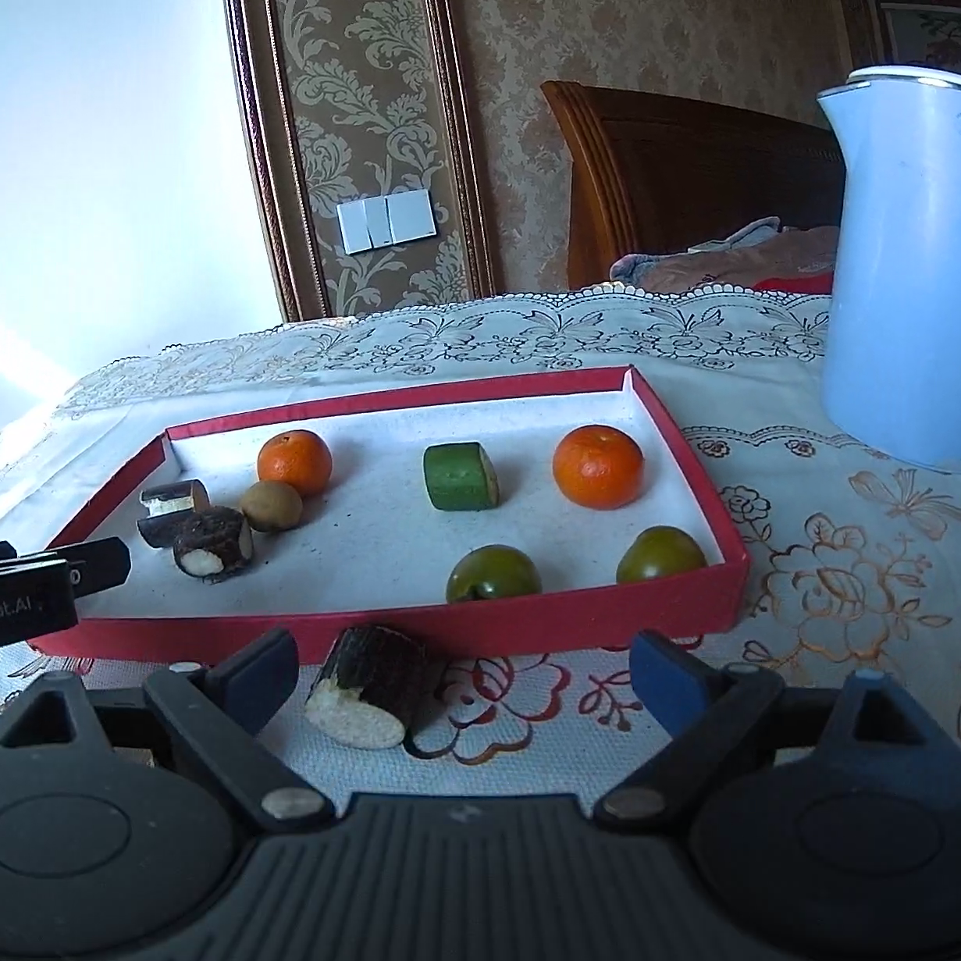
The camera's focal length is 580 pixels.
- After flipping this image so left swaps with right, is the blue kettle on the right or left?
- Left
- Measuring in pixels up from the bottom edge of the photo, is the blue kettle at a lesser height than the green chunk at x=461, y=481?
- No
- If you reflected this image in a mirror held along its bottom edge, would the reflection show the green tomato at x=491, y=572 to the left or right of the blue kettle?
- Left
